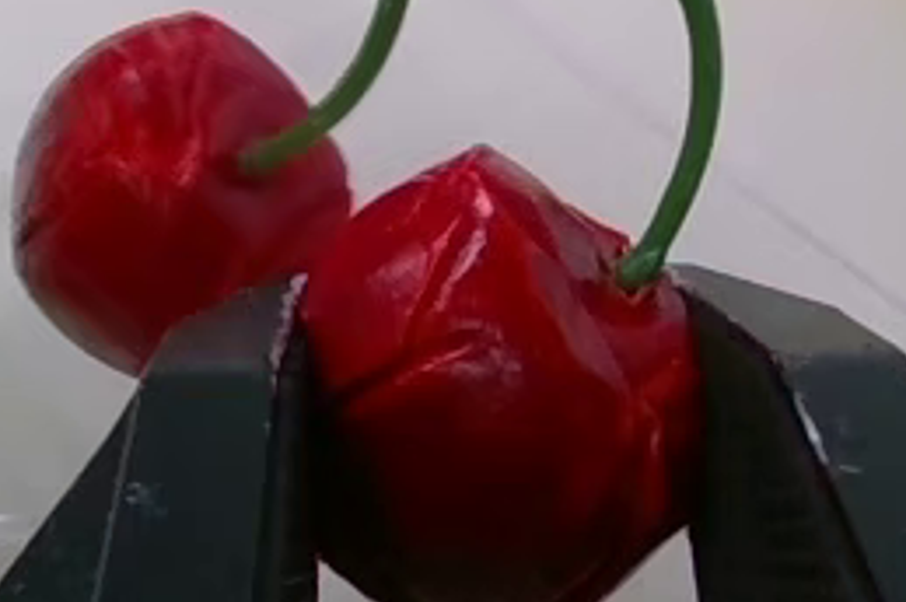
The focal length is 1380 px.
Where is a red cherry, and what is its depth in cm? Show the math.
Location: (141, 222)
Edge pixels: (18, 268), (298, 96)
Apparent size = √((298 - 18)² + (268 - 96)²) = 329 px
Actual size ≈ 2.6 cm
Distance from the camera = focal length × actual size / apparent size = 1380 × 2.6 / 329 = 10.9 cm
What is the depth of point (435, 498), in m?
0.082
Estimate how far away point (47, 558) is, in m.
0.067
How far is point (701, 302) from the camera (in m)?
0.088
